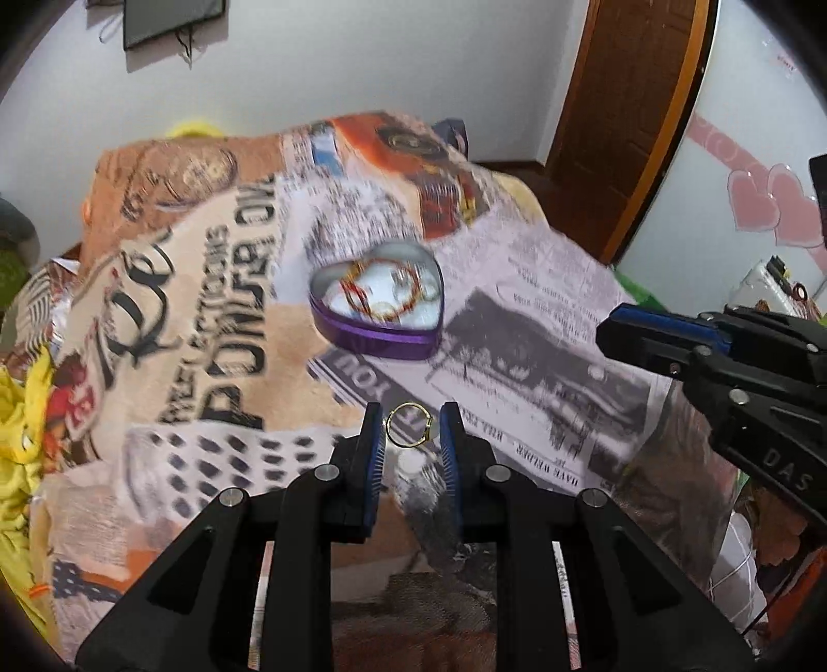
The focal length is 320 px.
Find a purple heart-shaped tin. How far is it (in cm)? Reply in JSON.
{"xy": [380, 339], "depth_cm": 20.9}
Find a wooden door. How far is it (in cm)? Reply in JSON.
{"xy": [620, 104], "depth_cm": 115.2}
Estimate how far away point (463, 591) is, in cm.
10.7
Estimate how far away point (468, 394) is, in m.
0.200
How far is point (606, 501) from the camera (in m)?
0.062
